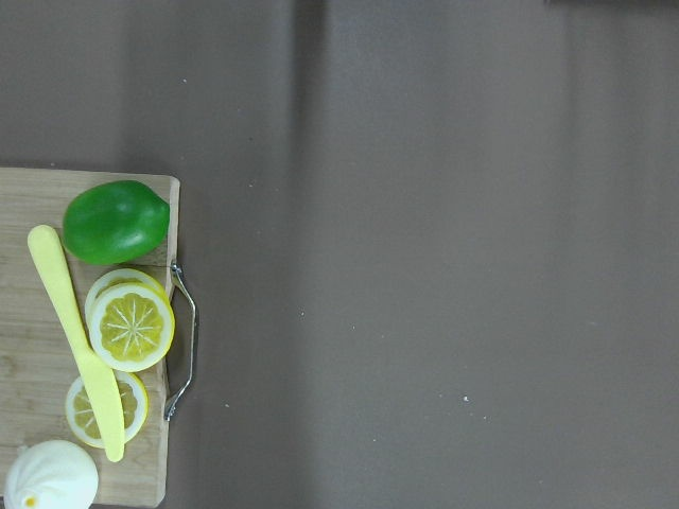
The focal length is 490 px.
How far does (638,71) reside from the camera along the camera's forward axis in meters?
0.355

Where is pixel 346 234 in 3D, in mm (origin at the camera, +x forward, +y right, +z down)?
(361, 4, -13)

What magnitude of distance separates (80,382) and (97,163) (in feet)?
0.521

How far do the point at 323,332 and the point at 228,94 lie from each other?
189 millimetres

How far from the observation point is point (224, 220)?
0.363 meters

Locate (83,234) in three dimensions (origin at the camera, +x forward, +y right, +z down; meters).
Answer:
(0.304, -0.160, -0.011)

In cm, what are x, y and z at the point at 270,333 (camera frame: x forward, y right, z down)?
(36.4, -5.2, 6.0)

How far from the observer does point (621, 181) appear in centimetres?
35.7

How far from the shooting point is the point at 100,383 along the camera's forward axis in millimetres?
340

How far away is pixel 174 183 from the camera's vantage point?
1.161 feet

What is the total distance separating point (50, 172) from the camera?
350mm

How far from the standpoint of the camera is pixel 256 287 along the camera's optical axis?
36.3 cm

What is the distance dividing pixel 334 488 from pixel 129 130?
1.003ft

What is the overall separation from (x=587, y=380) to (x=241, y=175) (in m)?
0.296

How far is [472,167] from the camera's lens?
359 millimetres

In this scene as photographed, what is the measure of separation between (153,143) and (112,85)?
0.053 m

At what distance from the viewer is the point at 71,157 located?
364mm

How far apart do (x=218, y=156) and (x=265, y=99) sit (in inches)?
2.16
